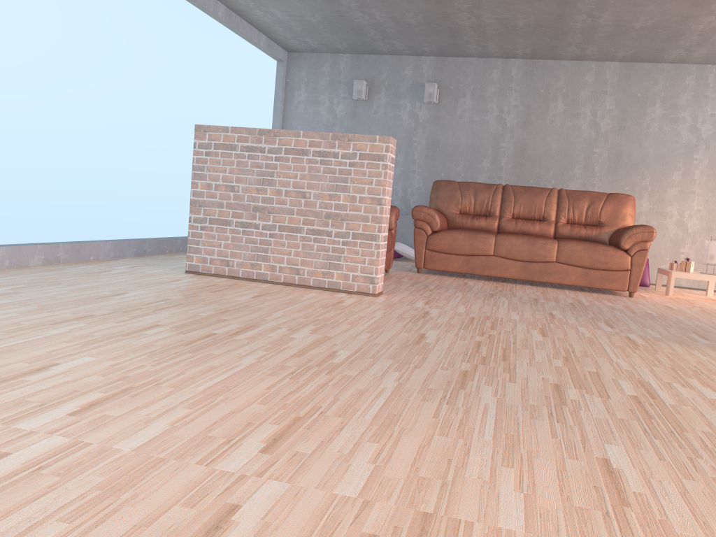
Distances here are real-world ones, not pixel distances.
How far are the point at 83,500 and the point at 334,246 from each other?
10.2 ft

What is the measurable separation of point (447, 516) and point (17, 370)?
1.39m

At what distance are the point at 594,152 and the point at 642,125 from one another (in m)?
0.57

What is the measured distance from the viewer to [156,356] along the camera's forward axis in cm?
217

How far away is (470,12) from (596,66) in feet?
6.95

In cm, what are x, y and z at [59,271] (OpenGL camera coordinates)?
(-191, -2, -397)

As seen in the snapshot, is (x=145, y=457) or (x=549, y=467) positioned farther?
(x=549, y=467)

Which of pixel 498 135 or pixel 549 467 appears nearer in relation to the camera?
pixel 549 467

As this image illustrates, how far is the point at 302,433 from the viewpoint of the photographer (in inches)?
62.0

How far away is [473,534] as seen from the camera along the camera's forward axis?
1.15m

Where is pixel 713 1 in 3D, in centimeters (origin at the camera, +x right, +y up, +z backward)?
(284, 214, -495)

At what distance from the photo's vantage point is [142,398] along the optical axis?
67.8 inches

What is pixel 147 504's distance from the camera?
115cm

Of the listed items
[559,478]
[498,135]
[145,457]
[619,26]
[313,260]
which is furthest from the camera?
[498,135]

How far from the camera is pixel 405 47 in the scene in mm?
7221

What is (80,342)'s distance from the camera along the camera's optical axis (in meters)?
2.26

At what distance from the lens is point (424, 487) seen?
1325 mm

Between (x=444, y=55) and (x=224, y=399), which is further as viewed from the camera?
(x=444, y=55)

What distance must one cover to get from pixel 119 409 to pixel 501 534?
1.02 metres

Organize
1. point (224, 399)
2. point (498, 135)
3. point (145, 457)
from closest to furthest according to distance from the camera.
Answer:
1. point (145, 457)
2. point (224, 399)
3. point (498, 135)

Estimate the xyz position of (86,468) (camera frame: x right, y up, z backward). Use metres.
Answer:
(-0.56, -0.41, -1.27)

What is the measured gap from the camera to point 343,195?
413cm

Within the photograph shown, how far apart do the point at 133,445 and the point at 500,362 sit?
5.20 feet
